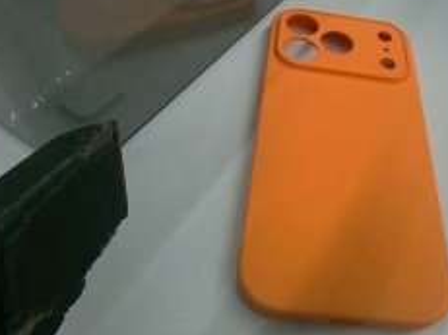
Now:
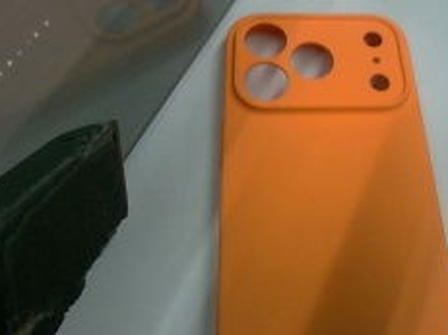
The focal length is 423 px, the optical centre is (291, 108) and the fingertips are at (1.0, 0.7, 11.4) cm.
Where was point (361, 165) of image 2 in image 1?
[370, 115]
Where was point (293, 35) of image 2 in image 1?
[324, 25]
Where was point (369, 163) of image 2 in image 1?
[376, 114]
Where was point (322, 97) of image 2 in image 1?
[344, 65]
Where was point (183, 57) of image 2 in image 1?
[237, 31]
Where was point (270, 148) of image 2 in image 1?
[300, 92]
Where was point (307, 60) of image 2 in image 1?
[333, 45]
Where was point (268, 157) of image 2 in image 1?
[298, 98]
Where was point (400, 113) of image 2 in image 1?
[403, 86]
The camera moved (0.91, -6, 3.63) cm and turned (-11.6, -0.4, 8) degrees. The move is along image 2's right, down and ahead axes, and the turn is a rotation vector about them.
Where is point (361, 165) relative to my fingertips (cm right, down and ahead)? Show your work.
Same point in image 1: (370, 115)
Lens distortion: small
With the camera's turn undone = (370, 115) rotated by (11.6, 0.4, -8) degrees = (369, 17)
Disparity in y = 17 - 165 = -148 px
Pixels from centre = 17 - 108 = -91 px
Depth = (focal length * move down - pixels from centre * move ahead) / disparity = (423 * (-6) - (-91) * 3.63) / (-148) = (-2538 - (-330.33)) / (-148) = -2207.67 / (-148) = 14.9 cm
Right of the camera = (x - centre x) * depth / focal length = (361 - 291) * 14.9 / 423 = 2.5 cm
Down from the camera = (y - centre y) * depth / focal length = (165 - 108) * 14.9 / 423 = 2.0 cm
Offset = (right, down, depth) - fingertips = (2.5, 2.0, 14.9) - (1.0, 0.7, 11.4) = (1.5, 1.3, 3.5) cm
Would the fingertips close on that exact spot? no
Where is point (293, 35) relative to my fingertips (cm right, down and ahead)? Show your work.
Same point in image 1: (324, 25)
Lens distortion: small
With the camera's turn undone = (324, 25) rotated by (11.6, 0.4, -8) degrees = (310, -73)
Disparity in y = -73 - 35 = -108 px
Pixels from centre = -73 - 108 = -181 px
Depth = (focal length * move down - pixels from centre * move ahead) / disparity = (423 * (-6) - (-181) * 3.63) / (-108) = (-2538 - (-657.03)) / (-108) = -1880.97 / (-108) = 17.4 cm
Right of the camera = (x - centre x) * depth / focal length = (293 - 291) * 17.4 / 423 = 0.1 cm
Down from the camera = (y - centre y) * depth / focal length = (35 - 108) * 17.4 / 423 = -3.0 cm
Offset = (right, down, depth) - fingertips = (0.1, -3.0, 17.4) - (1.0, 0.7, 11.4) = (-0.9, -3.7, 6.0) cm
Would the fingertips close on that exact spot? no
